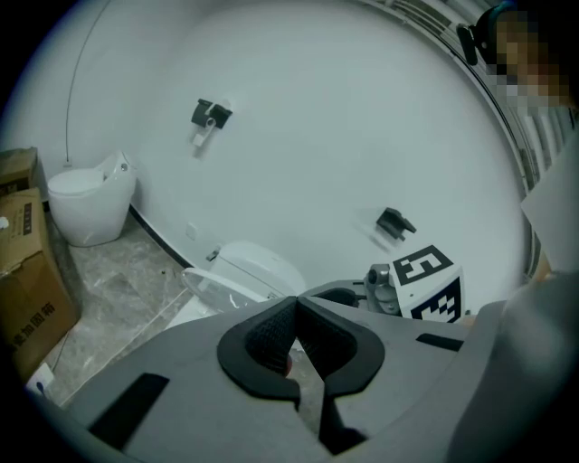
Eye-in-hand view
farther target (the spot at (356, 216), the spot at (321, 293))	the spot at (356, 216)
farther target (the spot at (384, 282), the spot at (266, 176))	the spot at (266, 176)
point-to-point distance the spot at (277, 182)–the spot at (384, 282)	619 millimeters
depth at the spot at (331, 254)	708 millimeters
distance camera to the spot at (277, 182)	644 millimeters
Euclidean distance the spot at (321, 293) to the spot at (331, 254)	564 millimeters
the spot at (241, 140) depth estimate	606 millimeters
